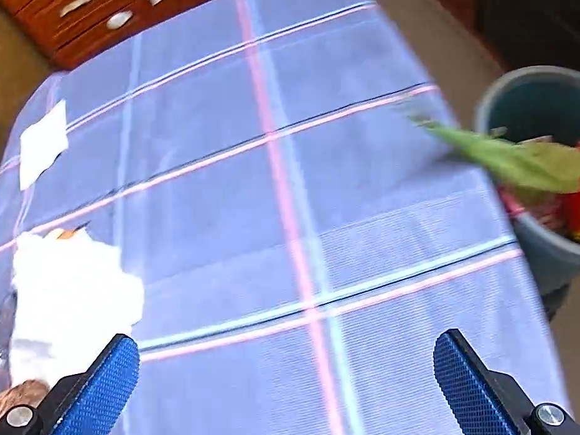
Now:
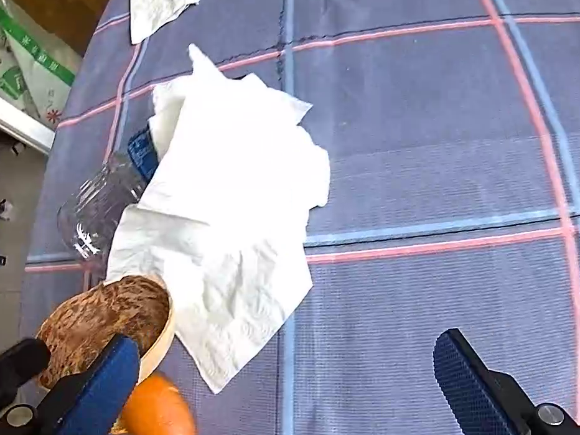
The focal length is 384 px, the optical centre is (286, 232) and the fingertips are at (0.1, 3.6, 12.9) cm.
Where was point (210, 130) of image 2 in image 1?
[50, 283]
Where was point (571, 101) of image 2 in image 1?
[329, 199]
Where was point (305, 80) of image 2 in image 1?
[127, 221]
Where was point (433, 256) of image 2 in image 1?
[205, 353]
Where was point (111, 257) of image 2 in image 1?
[12, 369]
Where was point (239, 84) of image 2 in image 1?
[67, 246]
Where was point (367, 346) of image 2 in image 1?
[171, 421]
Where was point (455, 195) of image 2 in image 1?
[222, 303]
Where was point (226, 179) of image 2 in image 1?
[70, 312]
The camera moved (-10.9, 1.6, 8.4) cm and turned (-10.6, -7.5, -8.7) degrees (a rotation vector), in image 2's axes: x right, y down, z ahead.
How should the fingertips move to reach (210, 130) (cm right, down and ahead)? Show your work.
In image 1: (50, 283)
Lens distortion: too large to triangulate
Estimated depth: about 19.7 cm
Right of the camera: about -4.1 cm
Down from the camera: about -5.4 cm
From the fingertips = (right, down, depth) - fingertips = (-4.1, -5.4, 19.7) - (0.1, 3.6, 12.9) = (-4.2, -9.0, 6.8) cm
If I closed now, would that point be between the fingertips? no
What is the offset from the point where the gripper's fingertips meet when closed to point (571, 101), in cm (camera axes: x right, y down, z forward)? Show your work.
In image 1: (329, 199)
Lens distortion: too large to triangulate
Estimated depth: about 18.6 cm
Right of the camera: about 18.3 cm
Down from the camera: about -8.4 cm
From the fingertips = (right, down, depth) - fingertips = (18.3, -8.4, 18.6) - (0.1, 3.6, 12.9) = (18.2, -12.0, 5.7) cm
If I closed now, would that point be between the fingertips? no
